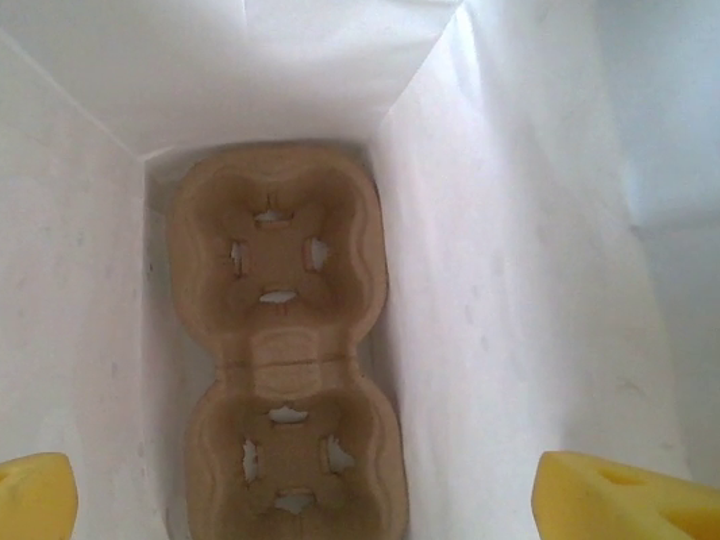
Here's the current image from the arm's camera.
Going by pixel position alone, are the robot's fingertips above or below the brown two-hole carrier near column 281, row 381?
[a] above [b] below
b
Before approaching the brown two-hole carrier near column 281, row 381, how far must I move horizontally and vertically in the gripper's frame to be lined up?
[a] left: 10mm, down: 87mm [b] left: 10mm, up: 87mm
a
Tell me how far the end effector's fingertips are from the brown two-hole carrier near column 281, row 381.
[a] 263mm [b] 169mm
b
